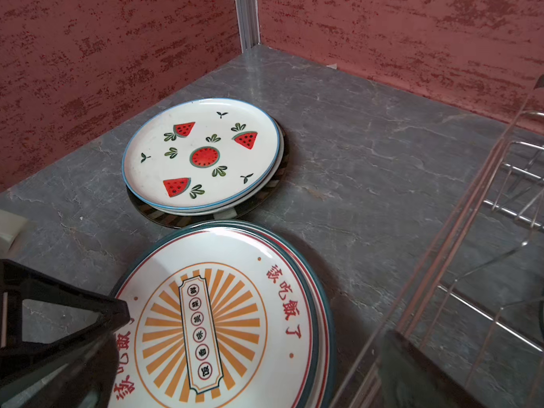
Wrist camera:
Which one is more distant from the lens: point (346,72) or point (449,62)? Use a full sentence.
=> When point (346,72) and point (449,62) are compared by camera distance, the farther is point (346,72).
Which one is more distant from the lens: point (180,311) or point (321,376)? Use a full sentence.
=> When point (180,311) and point (321,376) are compared by camera distance, the farther is point (180,311).
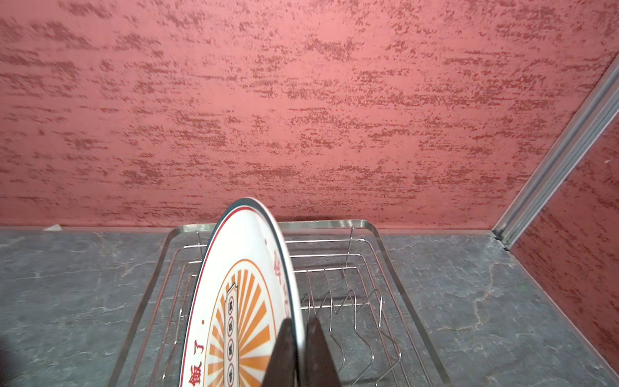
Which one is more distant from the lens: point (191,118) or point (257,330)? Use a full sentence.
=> When point (191,118) and point (257,330) are compared by camera distance, the farther is point (191,118).
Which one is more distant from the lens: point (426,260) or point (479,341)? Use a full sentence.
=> When point (426,260) and point (479,341) are compared by camera distance, the farther is point (426,260).
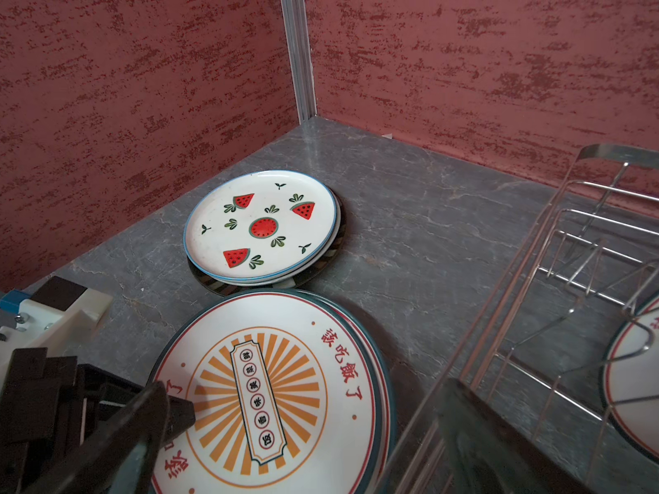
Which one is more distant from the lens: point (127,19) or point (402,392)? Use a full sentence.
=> When point (127,19) and point (402,392) are compared by camera distance, the farther is point (127,19).
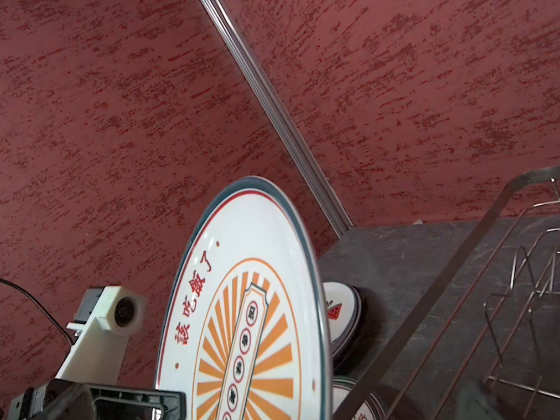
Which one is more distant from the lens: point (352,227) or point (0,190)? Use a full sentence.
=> When point (352,227) and point (0,190) are compared by camera distance, the farther is point (352,227).
